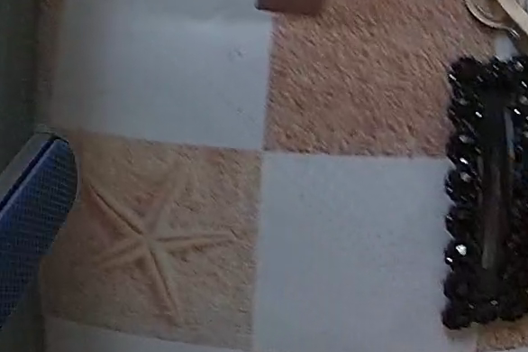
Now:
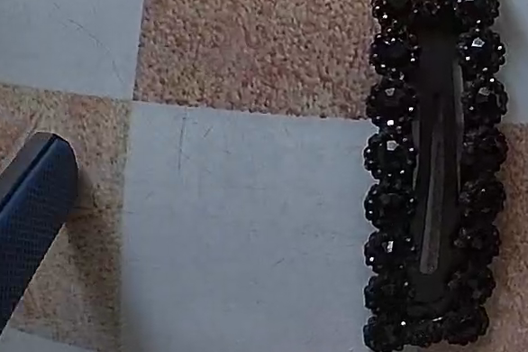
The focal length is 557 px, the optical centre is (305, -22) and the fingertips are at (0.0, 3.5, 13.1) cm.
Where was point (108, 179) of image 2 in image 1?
[245, 212]
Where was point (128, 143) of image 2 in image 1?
[260, 184]
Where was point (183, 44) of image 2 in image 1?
[302, 106]
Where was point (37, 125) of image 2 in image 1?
[181, 172]
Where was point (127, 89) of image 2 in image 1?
[258, 142]
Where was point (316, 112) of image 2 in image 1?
[405, 154]
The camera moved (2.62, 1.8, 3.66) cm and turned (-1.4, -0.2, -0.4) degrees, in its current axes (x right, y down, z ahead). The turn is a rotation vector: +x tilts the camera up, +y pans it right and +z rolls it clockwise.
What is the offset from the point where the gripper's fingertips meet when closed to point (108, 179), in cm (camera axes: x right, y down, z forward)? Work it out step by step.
Match in image 1: (245, 212)
Lens distortion: too large to triangulate
Depth by eye ≈ 11.2 cm
Right of the camera ≈ -4.3 cm
Down from the camera ≈ 4.4 cm
From the fingertips = (right, down, depth) − fingertips = (-4.3, 4.4, 11.2) − (0.0, 3.5, 13.1) = (-4.3, 0.9, -1.9) cm
If I closed now, would that point be between the fingertips? maybe
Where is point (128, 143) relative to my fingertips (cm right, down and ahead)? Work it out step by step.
Match in image 1: (260, 184)
Lens distortion: large, but it has little effect on this depth
Without the rotation = (260, 184) rotated by (1.4, 0.2, 0.4) degrees = (261, 168)
Disparity in x = 261 − 128 = 133 px
Pixels from centre = 261 − 305 = -44 px
Depth = (focal length × move right − pixels from centre × move ahead) ÷ disparity = (557 × 2.62 − (-44) × 3.66) ÷ 133 = (1459.34 − (-161.04)) ÷ 133 = 1620.38 ÷ 133 = 12.2 cm
Right of the camera ≈ -4.2 cm
Down from the camera ≈ 3.9 cm
From the fingertips = (right, down, depth) − fingertips = (-4.2, 3.9, 12.2) − (0.0, 3.5, 13.1) = (-4.2, 0.4, -0.9) cm
If I closed now, would that point be between the fingertips? maybe
